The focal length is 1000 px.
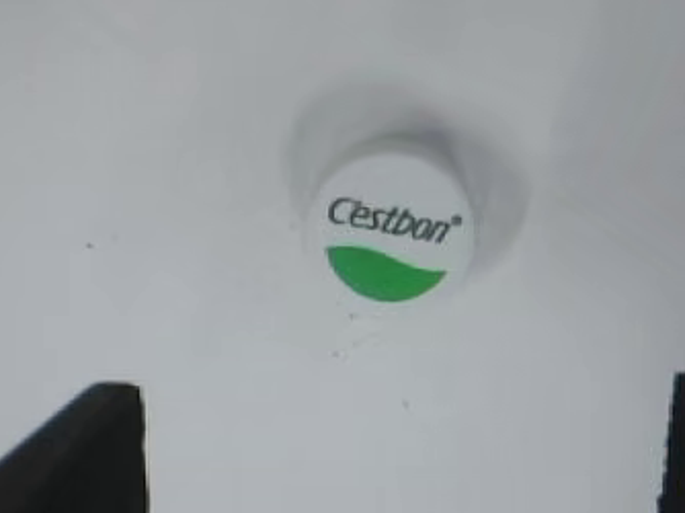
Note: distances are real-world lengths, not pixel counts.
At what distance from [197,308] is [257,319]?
0.011m

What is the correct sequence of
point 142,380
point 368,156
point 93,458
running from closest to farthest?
1. point 93,458
2. point 368,156
3. point 142,380

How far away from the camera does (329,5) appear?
0.564ft

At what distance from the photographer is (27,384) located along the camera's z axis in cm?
19.7

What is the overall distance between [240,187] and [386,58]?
0.035 m

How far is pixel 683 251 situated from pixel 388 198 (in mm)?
57

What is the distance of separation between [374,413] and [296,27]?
74mm

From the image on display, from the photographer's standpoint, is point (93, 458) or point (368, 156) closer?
point (93, 458)

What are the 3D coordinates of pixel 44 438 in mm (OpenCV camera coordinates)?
(-30, 18, 104)

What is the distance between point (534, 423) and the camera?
194 mm

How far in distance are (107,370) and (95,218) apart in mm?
30

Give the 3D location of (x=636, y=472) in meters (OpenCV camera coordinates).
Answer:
(0.058, 0.043, 0.196)

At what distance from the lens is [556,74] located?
0.568ft

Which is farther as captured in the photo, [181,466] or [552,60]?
[181,466]

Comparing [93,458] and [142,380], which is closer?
[93,458]

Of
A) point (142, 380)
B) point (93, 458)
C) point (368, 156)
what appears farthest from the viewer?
point (142, 380)

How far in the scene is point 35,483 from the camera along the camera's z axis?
0.095 metres

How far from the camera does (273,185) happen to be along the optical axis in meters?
0.182

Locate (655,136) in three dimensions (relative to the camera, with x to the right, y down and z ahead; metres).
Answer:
(0.056, -0.021, 0.176)

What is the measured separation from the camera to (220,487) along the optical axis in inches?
7.93

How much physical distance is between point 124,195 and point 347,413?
5.8 centimetres

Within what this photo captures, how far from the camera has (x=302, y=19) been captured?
6.80 inches

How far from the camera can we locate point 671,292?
7.26 inches
